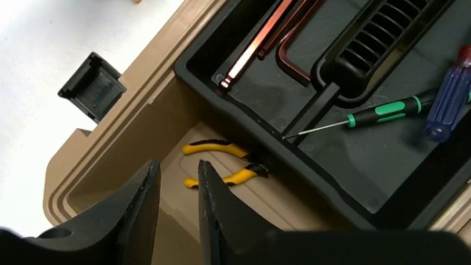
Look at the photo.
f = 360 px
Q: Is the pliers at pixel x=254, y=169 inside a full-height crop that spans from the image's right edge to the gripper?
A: yes
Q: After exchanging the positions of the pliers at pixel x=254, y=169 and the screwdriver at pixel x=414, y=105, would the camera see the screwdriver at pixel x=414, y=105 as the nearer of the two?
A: no
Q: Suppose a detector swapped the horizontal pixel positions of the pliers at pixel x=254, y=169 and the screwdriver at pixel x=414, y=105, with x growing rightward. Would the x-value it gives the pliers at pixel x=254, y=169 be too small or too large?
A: too large
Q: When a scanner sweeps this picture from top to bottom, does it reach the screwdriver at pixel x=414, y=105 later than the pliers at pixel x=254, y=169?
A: no
